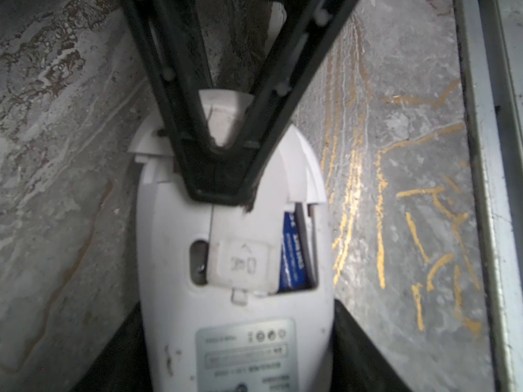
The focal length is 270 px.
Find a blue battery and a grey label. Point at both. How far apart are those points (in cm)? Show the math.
Blue battery: pixel (292, 259), depth: about 7.9 cm
Grey label: pixel (246, 354), depth: about 7.3 cm
Offset across the image: about 2.6 cm
Depth offset = 7.9 - 7.3 = 0.6 cm
Distance = sqrt(offset across the image^2 + depth offset^2) = sqrt(2.6^2 + 0.6^2) = 2.7 cm
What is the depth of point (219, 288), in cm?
7.4
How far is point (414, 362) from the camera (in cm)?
9.5
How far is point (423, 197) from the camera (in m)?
0.114
